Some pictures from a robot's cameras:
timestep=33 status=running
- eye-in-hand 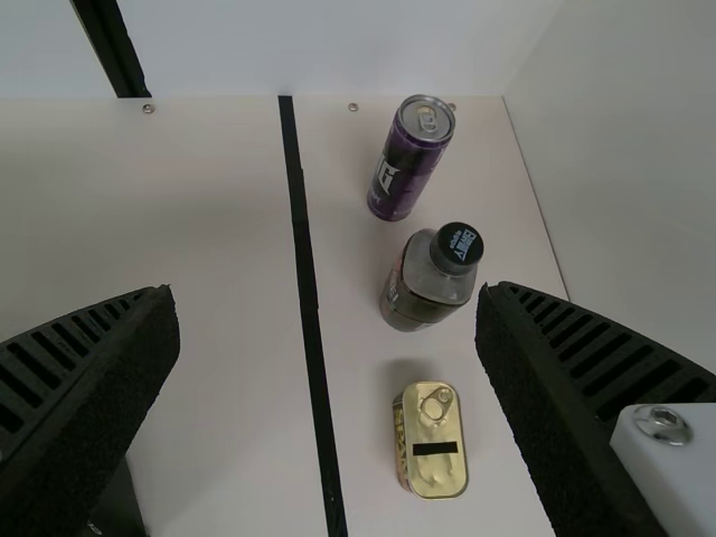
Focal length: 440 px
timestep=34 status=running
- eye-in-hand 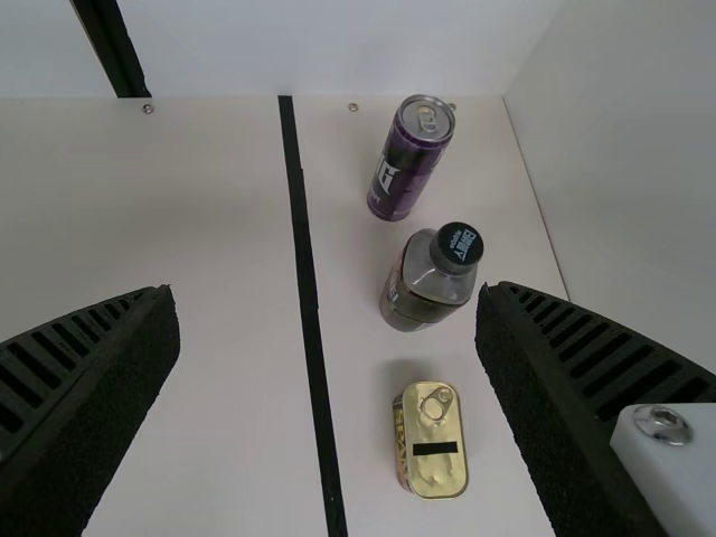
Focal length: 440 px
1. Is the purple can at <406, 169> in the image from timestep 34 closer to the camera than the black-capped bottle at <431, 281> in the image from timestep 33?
No
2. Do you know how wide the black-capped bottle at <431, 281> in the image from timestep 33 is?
0.068 m
